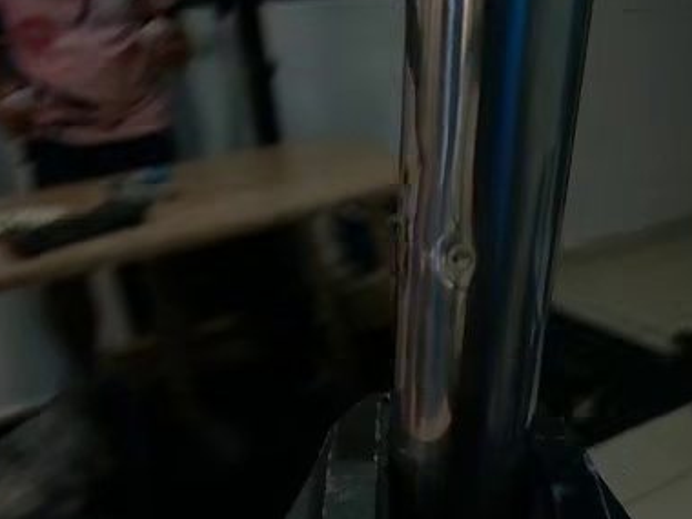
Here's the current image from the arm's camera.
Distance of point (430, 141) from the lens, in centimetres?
7.3

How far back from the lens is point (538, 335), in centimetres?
7.8

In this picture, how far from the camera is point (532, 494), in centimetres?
8.1

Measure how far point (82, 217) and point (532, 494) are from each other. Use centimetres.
96.4

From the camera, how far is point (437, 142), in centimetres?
7.3

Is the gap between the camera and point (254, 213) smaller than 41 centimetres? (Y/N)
N

